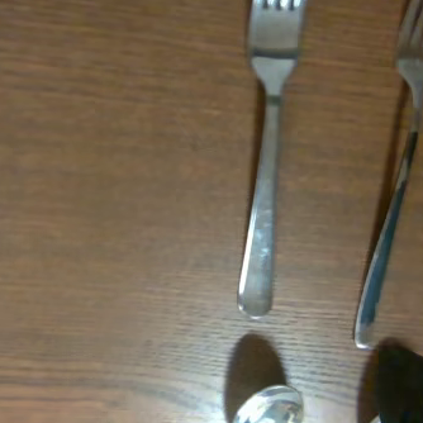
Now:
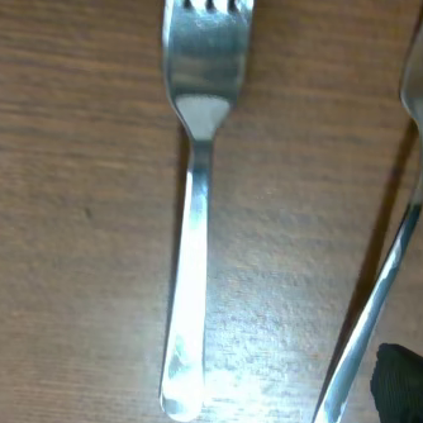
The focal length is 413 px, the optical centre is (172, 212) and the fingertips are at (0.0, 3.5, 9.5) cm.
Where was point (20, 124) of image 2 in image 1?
[153, 84]
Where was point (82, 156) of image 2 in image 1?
[192, 106]
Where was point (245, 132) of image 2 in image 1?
[299, 89]
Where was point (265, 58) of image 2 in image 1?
[309, 41]
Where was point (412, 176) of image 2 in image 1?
[408, 120]
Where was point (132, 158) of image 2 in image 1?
[225, 108]
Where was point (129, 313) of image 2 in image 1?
[217, 227]
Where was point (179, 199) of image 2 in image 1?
[255, 137]
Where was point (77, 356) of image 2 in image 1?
[178, 265]
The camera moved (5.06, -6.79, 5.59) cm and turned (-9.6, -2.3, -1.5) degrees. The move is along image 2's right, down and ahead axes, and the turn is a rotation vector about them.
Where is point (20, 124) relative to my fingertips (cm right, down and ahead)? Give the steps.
In image 1: (153, 84)
Lens distortion: small
Without the rotation = (153, 84) rotated by (9.6, 2.3, 1.5) degrees = (173, 3)
Parallax in x = 173 - 20 = 153 px
Pixels from centre = 173 - 172 = 1 px
Depth = (focal length * move right - pixels from centre * move ahead) / parallax = (413 * 5.06 - 1 * 5.59) / 153 = (2089.78 - 5.59) / 153 = 2084.19 / 153 = 13.6 cm
Right of the camera = (x - centre x) * depth / focal length = (20 - 172) * 13.6 / 413 = -5.0 cm
Down from the camera = (y - centre y) * depth / focal length = (124 - 212) * 13.6 / 413 = -2.9 cm
From the fingertips = (right, down, depth) - fingertips = (-5.0, -2.9, 13.6) - (0.0, 3.5, 9.5) = (-5.0, -6.4, 4.1) cm
If I closed now, would that point be between the fingertips? no
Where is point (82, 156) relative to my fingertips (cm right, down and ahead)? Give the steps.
In image 1: (192, 106)
Lens distortion: small
Without the rotation = (192, 106) rotated by (9.6, 2.3, 1.5) degrees = (214, 29)
Parallax in x = 214 - 82 = 132 px
Pixels from centre = 214 - 172 = 42 px
Depth = (focal length * move right - pixels from centre * move ahead) / parallax = (413 * 5.06 - 42 * 5.59) / 132 = (2089.78 - 234.78) / 132 = 1855 / 132 = 14.1 cm
Right of the camera = (x - centre x) * depth / focal length = (82 - 172) * 14.1 / 413 = -3.1 cm
Down from the camera = (y - centre y) * depth / focal length = (156 - 212) * 14.1 / 413 = -1.9 cm
From the fingertips = (right, down, depth) - fingertips = (-3.1, -1.9, 14.1) - (0.0, 3.5, 9.5) = (-3.1, -5.4, 4.6) cm
If I closed now, would that point be between the fingertips? no
